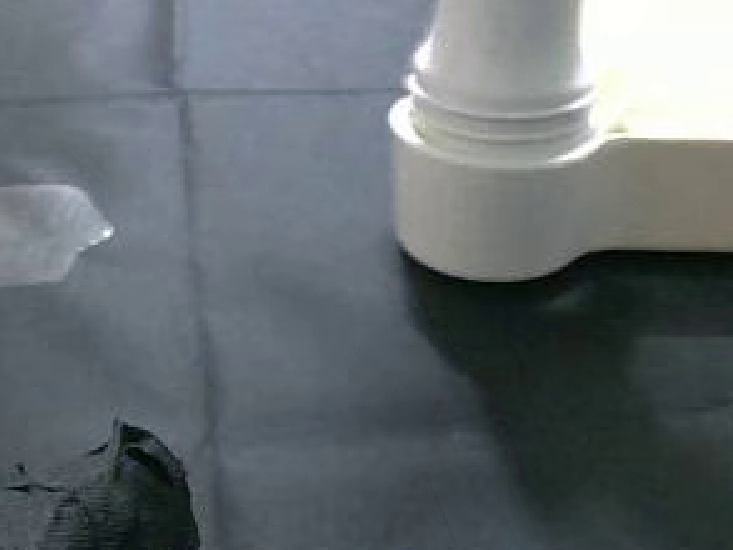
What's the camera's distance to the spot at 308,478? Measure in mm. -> 206 millimeters
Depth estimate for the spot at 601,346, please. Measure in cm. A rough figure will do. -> 25 centimeters
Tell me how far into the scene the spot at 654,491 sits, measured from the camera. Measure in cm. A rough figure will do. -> 20 centimeters
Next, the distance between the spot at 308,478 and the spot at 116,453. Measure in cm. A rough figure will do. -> 12 centimeters
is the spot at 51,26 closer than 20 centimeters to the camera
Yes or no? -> no
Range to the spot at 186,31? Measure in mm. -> 431 millimeters
